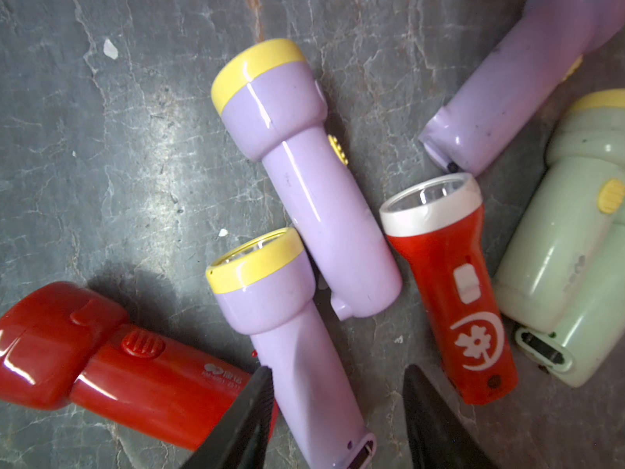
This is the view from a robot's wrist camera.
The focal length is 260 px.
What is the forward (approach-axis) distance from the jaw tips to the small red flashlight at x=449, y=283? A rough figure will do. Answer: about 0.04 meters
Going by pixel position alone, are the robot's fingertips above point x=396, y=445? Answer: yes
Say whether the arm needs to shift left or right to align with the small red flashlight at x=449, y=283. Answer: right
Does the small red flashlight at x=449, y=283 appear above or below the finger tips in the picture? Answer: above
